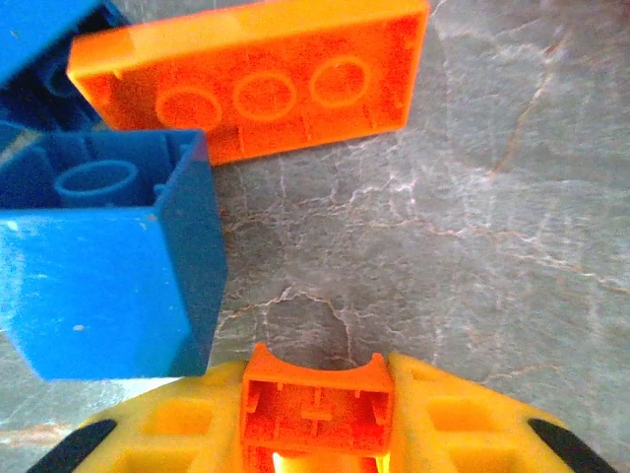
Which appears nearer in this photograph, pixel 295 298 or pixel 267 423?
pixel 267 423

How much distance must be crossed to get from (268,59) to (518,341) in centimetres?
9.4

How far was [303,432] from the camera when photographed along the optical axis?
7.9cm

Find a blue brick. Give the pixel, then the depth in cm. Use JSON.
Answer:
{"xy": [108, 286], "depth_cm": 6.0}

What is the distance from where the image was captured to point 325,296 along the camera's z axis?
0.101m

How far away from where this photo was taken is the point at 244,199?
0.099 metres

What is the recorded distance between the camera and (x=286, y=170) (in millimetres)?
98

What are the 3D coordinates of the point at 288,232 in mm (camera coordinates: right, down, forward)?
(-8, 0, 100)

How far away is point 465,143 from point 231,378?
8.0 centimetres

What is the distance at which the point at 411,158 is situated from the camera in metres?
0.099

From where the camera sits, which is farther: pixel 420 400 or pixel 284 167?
pixel 284 167

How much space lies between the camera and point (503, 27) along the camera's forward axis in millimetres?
98

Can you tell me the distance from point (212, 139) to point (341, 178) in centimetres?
3.3

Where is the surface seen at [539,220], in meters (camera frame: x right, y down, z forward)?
(0.059, -0.003, 0.102)

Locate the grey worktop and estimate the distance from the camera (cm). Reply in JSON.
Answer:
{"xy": [472, 246], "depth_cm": 10.2}

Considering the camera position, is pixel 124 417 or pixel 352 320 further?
pixel 352 320

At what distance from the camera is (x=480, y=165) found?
10.0cm

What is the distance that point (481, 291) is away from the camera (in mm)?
102

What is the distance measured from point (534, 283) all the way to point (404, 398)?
56 millimetres

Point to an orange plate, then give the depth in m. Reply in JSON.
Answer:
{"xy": [257, 79], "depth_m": 0.077}
